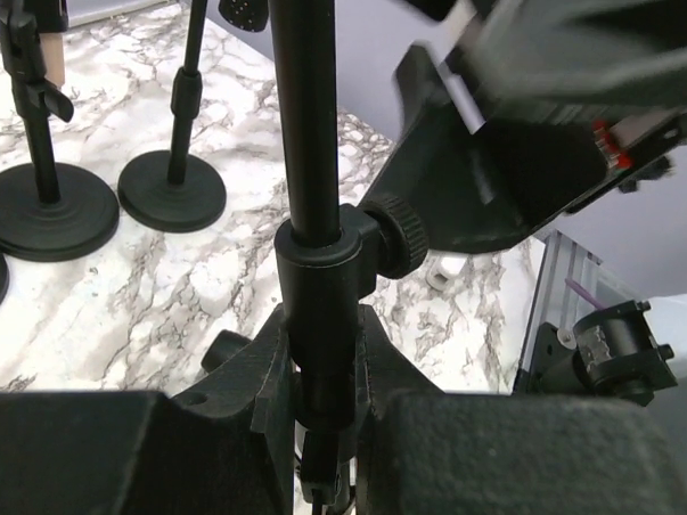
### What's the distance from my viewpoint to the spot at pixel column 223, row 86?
63.9 cm

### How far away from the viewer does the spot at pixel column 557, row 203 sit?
16.2 cm

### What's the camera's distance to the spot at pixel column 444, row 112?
18.2 cm

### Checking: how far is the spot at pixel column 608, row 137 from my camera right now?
14.8 cm

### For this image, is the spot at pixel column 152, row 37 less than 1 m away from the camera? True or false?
true

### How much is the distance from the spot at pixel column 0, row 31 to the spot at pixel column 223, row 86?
36.9 cm

